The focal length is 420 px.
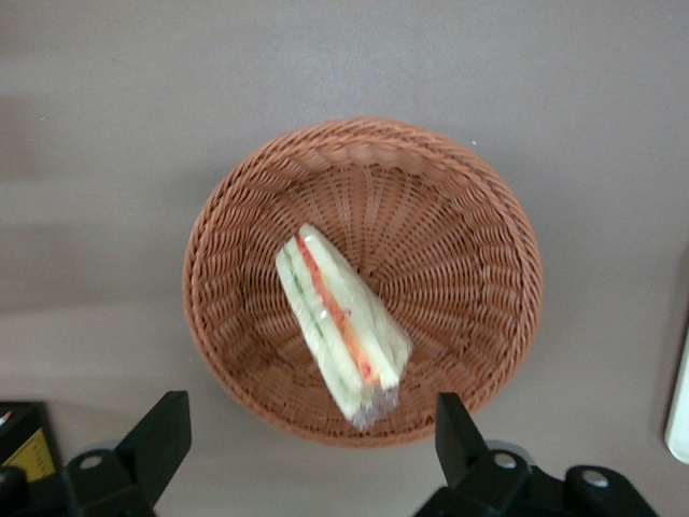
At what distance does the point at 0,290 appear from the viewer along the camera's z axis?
16.12 inches

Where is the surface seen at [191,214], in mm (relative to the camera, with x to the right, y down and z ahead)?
(-142, -45, 379)

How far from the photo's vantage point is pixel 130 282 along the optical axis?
0.40 metres

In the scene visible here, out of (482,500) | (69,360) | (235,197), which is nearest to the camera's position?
(482,500)

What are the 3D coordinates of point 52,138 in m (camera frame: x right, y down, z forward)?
(-0.256, -0.109, 0.360)

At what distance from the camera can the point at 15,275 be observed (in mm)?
403

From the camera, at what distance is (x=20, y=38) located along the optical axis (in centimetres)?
33.5

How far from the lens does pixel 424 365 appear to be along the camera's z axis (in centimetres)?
40.6

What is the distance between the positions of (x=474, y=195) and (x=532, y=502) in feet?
0.84

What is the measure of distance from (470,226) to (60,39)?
0.37m

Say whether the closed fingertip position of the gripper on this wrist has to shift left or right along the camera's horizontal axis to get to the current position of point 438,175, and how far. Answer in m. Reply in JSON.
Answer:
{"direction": "right", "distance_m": 0.084}

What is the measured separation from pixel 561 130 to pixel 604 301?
168mm

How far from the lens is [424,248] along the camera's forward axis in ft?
1.19

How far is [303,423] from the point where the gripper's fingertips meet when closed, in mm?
249

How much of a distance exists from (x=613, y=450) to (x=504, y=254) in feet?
0.94

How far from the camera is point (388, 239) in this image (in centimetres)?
35.9

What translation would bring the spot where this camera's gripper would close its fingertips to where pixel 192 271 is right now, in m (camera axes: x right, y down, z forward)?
(-0.114, -0.046, 0.175)

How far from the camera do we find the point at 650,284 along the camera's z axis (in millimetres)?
388

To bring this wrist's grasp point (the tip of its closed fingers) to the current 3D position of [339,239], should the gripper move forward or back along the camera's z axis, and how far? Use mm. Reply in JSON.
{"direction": "forward", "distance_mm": 201}

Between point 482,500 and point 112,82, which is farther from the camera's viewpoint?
point 112,82

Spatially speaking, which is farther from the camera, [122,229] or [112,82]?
[122,229]

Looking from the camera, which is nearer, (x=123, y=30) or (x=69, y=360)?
(x=123, y=30)

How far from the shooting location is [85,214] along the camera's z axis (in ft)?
1.25

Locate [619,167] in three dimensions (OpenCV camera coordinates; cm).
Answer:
(23.2, -8.3, 35.4)

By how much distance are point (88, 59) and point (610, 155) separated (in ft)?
1.45

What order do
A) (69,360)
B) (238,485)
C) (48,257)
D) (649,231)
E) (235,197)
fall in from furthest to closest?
(238,485), (69,360), (48,257), (649,231), (235,197)

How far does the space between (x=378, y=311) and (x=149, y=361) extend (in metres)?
0.26
